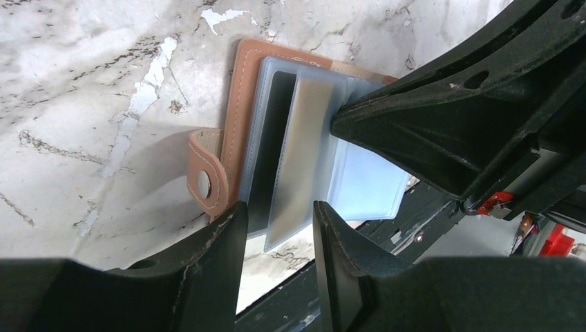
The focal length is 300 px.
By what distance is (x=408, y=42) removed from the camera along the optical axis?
20.2cm

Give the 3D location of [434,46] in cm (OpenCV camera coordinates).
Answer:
(10.4, -9.2, 22.3)

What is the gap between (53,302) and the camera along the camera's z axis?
3.2cm

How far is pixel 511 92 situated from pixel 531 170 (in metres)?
0.03

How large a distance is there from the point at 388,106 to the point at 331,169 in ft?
0.20

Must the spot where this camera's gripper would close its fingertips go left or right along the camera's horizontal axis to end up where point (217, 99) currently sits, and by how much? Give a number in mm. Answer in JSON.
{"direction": "left", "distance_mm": 28}

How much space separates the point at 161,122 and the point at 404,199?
0.781 ft

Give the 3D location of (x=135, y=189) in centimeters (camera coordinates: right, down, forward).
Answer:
(-6.8, 0.9, 12.7)

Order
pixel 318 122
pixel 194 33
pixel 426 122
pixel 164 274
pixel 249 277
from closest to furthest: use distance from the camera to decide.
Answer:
pixel 164 274 → pixel 194 33 → pixel 426 122 → pixel 318 122 → pixel 249 277

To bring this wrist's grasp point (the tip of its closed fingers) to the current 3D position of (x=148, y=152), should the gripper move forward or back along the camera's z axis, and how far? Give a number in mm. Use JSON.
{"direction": "back", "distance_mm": 25}

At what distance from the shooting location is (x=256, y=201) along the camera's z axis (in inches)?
6.28

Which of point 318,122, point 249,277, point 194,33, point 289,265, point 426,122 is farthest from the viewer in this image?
point 289,265

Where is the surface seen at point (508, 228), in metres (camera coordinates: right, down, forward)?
(0.482, 0.134, 0.674)

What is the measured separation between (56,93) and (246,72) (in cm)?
7.0

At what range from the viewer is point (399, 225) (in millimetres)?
306

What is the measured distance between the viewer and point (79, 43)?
0.317 feet

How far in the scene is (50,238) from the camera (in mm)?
114

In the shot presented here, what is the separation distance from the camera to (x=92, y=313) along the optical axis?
37mm

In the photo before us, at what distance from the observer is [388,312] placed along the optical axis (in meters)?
0.05

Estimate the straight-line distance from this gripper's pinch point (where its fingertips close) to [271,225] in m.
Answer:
0.02

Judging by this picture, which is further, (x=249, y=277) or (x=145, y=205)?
(x=249, y=277)

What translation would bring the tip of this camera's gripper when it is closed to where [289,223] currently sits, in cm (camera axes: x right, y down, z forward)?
(0.4, 1.3, 2.8)

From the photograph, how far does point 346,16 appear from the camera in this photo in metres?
0.16

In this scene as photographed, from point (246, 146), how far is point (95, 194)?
0.07 meters

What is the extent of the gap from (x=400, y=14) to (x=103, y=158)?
18.3 centimetres

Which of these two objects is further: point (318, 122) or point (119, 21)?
point (318, 122)

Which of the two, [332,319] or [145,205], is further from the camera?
[145,205]
